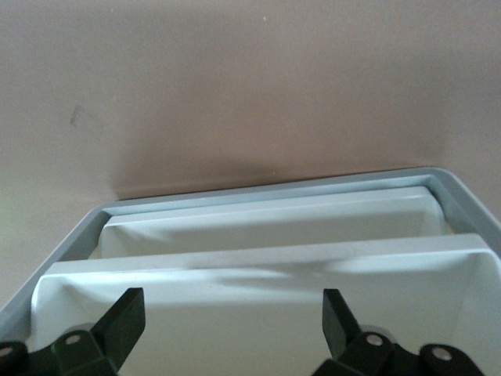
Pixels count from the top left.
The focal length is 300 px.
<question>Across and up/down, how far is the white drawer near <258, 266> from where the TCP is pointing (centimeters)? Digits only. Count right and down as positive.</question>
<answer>1.3, -2.2</answer>
